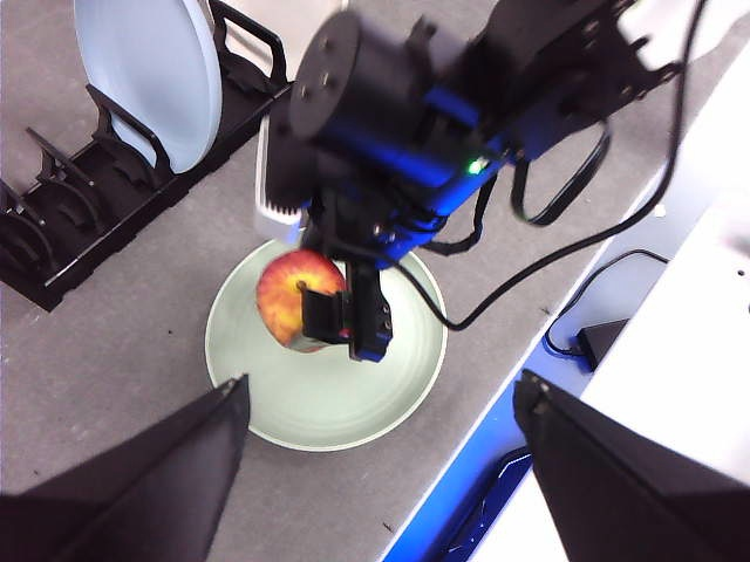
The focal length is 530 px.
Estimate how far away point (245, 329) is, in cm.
46.5
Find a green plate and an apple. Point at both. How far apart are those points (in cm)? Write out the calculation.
Green plate: at (321, 401), depth ≈ 43.6 cm
Apple: at (298, 269), depth ≈ 31.5 cm
Gap across the image ≈ 10.5 cm
Depth gap = 43.6 − 31.5 = 12.1 cm
Straight-line distance = √(gap across the image² + depth gap²) = √(10.5² + 12.1²) = 16.0 cm
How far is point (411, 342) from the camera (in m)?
0.45
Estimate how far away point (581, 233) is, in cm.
50.2
